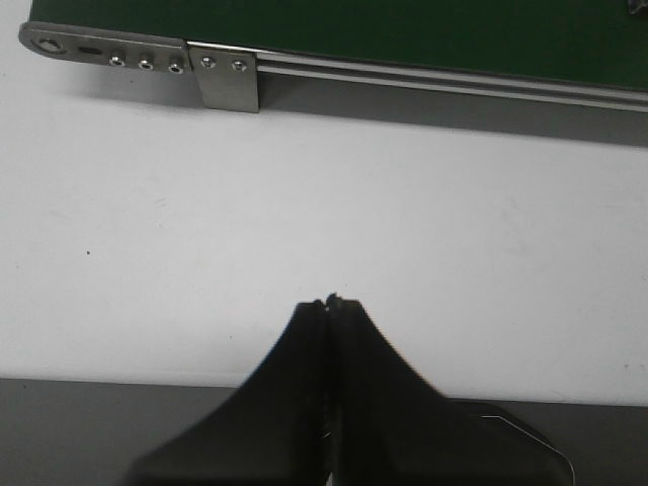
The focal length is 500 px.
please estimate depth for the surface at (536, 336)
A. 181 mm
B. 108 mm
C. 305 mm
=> C. 305 mm
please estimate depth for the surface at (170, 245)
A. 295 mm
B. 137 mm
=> A. 295 mm
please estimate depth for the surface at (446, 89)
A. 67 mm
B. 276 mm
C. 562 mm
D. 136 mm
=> B. 276 mm
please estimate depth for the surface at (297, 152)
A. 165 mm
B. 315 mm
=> B. 315 mm
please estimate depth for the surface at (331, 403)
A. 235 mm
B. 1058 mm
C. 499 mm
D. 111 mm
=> D. 111 mm
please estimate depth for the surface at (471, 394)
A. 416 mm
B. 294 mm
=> B. 294 mm
